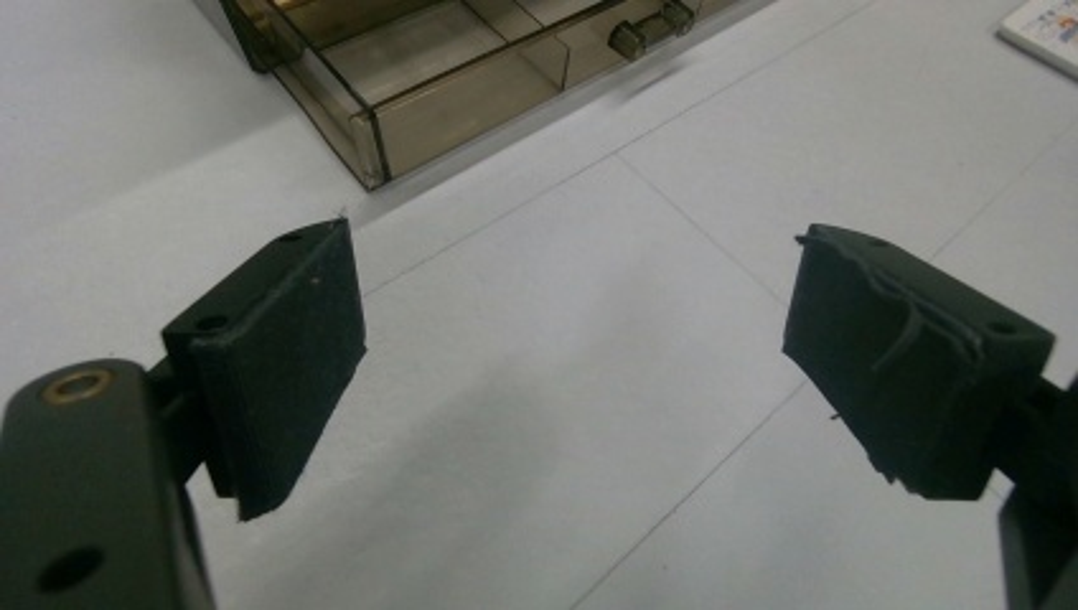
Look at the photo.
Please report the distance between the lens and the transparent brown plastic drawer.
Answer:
Depth: 7.5 inches.
